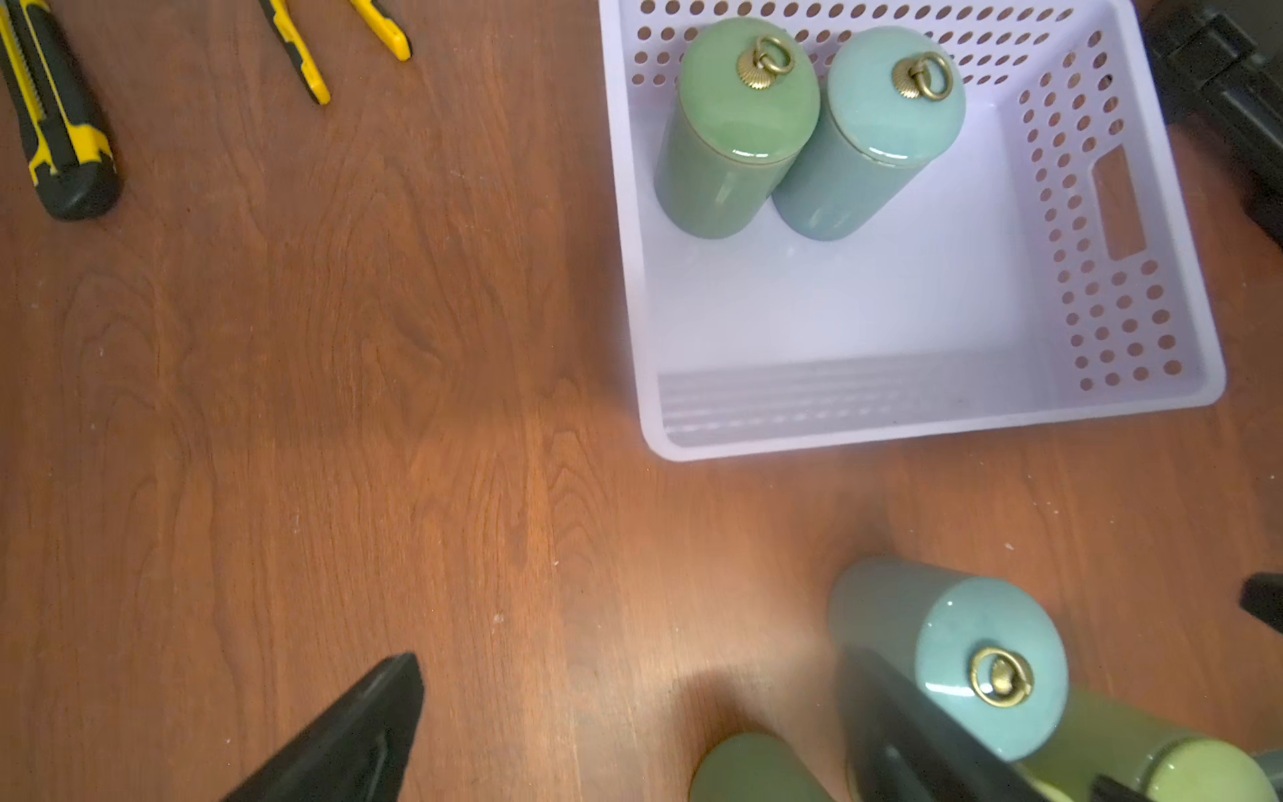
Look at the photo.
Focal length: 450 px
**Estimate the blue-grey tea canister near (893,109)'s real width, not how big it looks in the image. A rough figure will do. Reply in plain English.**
The true width of the blue-grey tea canister near (893,109) is 6 centimetres.

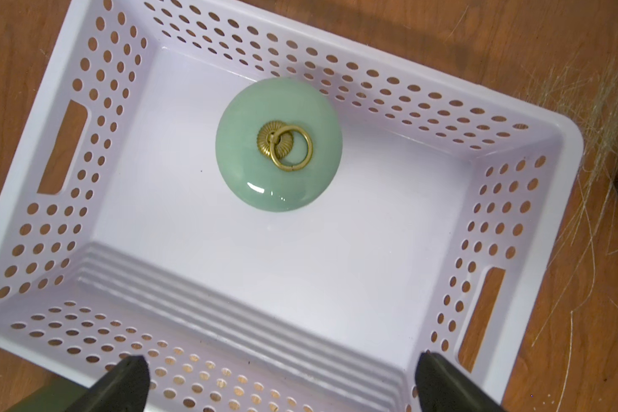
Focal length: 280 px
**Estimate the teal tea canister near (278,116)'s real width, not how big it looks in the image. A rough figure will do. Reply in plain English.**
The true width of the teal tea canister near (278,116) is 8 centimetres.

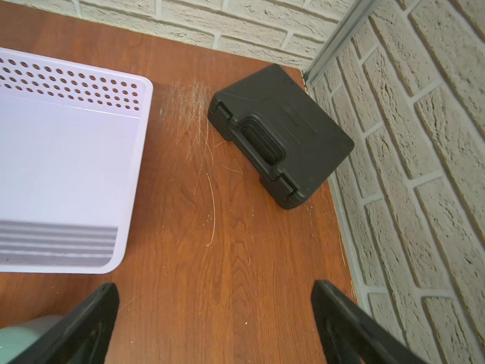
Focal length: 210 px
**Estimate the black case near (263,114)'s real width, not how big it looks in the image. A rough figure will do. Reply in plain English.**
The true width of the black case near (263,114) is 22 centimetres.

